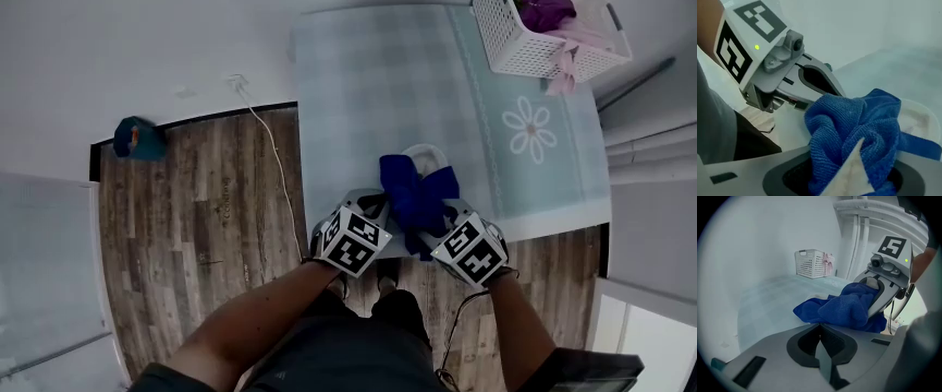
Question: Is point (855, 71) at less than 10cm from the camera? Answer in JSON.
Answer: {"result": false}

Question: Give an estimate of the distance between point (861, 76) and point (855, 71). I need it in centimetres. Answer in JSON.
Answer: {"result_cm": 3.3}

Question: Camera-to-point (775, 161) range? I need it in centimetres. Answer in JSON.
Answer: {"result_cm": 7.4}

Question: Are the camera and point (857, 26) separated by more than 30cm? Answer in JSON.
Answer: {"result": true}

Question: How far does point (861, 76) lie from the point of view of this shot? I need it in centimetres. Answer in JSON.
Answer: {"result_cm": 27.0}

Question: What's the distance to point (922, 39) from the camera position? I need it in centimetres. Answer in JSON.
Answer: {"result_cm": 29.5}

